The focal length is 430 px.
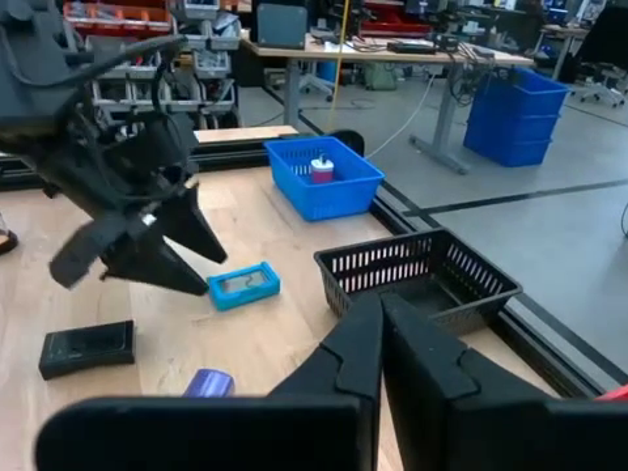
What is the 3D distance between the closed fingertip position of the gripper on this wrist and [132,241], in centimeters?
24.1

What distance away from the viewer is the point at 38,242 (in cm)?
45.9

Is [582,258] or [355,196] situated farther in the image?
[582,258]

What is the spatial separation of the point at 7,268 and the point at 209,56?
1.93 meters

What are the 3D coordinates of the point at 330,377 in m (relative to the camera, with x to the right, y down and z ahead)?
(0.003, 0.021, 0.063)

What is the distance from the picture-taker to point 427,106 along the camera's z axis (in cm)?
411.9

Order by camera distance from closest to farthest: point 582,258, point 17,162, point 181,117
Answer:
point 181,117, point 17,162, point 582,258

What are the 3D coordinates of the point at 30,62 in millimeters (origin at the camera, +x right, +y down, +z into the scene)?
(-168, -103, 260)

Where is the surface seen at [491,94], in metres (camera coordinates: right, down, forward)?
(1.249, -0.989, 2.919)

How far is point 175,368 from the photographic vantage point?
33.1 centimetres

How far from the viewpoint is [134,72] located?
6.717ft

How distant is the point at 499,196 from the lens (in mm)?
2563

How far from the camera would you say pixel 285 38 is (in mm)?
2129

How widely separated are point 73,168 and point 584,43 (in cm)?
580.3

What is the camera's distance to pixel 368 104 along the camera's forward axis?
4101 millimetres

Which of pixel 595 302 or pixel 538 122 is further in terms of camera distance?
pixel 538 122

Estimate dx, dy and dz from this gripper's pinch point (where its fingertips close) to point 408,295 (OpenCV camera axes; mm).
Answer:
(79, 40, 312)

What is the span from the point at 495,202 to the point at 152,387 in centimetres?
250.5

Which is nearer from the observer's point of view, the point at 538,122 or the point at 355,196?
the point at 355,196

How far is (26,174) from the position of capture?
555mm

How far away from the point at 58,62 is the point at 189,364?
22.5 centimetres

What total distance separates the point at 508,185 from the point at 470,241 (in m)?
0.86

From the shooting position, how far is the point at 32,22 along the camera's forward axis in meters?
0.27

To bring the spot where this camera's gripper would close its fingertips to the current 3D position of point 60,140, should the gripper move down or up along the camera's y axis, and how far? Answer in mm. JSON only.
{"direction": "up", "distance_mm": 87}

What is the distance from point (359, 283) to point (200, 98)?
2.05 meters

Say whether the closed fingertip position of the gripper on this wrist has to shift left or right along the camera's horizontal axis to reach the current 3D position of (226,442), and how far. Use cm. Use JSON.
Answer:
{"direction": "left", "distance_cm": 2.4}

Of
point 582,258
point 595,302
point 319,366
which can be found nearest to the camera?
point 319,366
